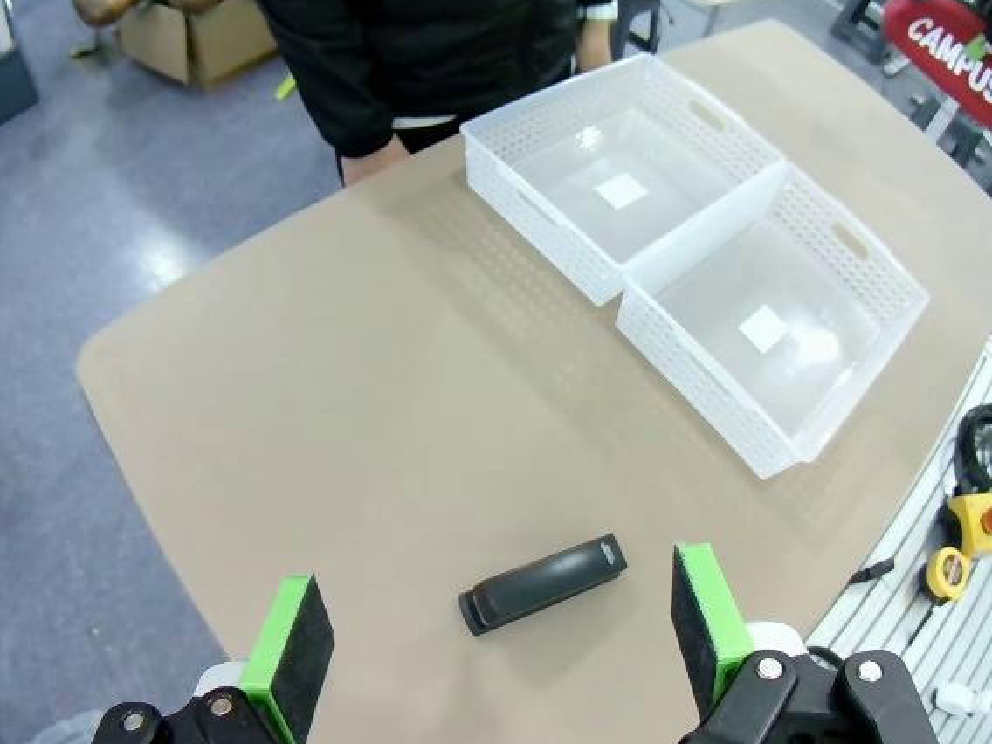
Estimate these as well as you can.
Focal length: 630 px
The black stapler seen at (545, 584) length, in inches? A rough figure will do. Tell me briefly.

Tip to tip, the black stapler seen at (545, 584) measures about 5 inches.

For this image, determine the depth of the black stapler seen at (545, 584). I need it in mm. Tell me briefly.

The black stapler seen at (545, 584) sits 412 millimetres from the camera.

